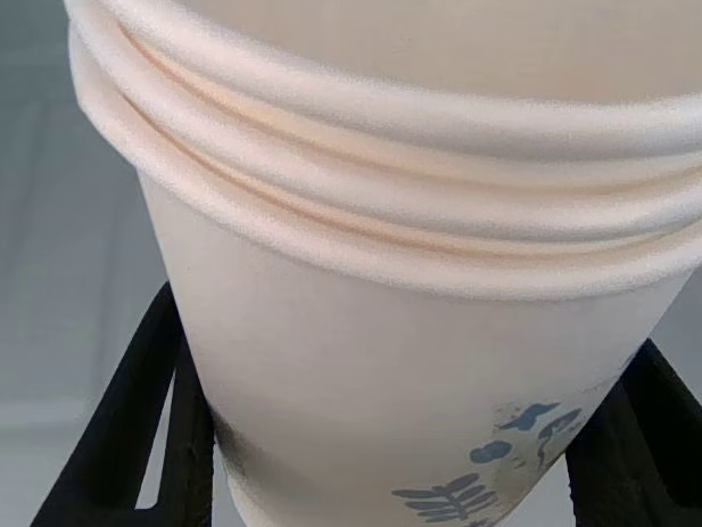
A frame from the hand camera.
Range to the spot at 22,58? Answer in a sentence.
Answer: In this image, the depth of the spot at 22,58 is roughly 11.1 inches.
Compute the depth of the spot at 107,491 in camera coordinates. Answer in a sentence.
Answer: In camera coordinates, the spot at 107,491 has a depth of 3.5 inches.
Give the depth of the spot at 71,141 relative to the camera. Answer in a sentence.
Answer: In camera coordinates, the spot at 71,141 has a depth of 10.0 inches.
How far into the scene is the spot at 16,164, counting from the camera? Answer in a sentence.
Answer: The range from the camera to the spot at 16,164 is 9.7 inches.
depth of the spot at 25,444
Answer in a sentence.
Answer: The camera is separated from the spot at 25,444 by 6.9 inches.
